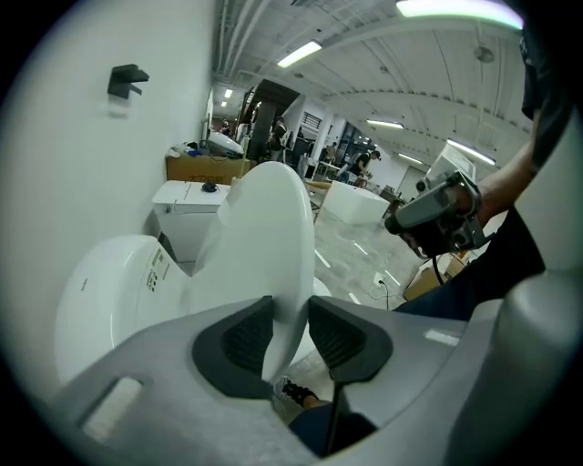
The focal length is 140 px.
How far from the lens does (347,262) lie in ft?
4.82

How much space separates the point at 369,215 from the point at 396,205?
1.84m

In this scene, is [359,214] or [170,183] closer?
[170,183]

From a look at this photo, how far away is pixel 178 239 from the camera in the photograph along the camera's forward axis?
736mm

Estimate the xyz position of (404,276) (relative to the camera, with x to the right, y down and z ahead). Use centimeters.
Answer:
(151.8, 64.4, 151.8)

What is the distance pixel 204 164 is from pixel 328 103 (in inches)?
185.75

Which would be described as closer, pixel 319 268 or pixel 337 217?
pixel 319 268

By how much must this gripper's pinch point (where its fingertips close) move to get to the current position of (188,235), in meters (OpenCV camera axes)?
(-0.671, -0.014, 0.644)

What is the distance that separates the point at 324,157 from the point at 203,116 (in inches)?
163.54

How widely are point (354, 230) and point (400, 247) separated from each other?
3.661ft

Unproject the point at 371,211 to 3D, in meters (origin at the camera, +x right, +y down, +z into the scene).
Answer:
(1.558, -0.346, 2.497)

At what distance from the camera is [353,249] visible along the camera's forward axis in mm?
1737

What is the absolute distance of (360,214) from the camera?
7.831 ft

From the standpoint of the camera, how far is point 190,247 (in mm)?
813

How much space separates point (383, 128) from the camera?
3.68 meters

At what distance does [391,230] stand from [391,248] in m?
2.58

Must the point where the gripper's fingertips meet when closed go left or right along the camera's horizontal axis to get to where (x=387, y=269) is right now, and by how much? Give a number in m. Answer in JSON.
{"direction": "right", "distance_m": 1.231}

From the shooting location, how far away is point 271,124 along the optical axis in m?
3.51

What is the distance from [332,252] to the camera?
1547 mm

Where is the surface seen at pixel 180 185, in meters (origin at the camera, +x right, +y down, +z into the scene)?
(-0.793, -0.313, 0.797)

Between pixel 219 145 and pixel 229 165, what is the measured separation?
0.28 meters

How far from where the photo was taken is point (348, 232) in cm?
212.2

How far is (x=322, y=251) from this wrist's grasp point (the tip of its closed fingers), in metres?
1.46

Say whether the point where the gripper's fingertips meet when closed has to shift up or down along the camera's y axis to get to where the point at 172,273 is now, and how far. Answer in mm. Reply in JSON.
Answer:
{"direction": "down", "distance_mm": 75}

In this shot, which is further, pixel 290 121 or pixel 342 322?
pixel 290 121

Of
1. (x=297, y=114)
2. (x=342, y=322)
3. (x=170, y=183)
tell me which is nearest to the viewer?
(x=342, y=322)

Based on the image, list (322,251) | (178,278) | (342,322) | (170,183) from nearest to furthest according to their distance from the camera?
(342,322), (178,278), (170,183), (322,251)
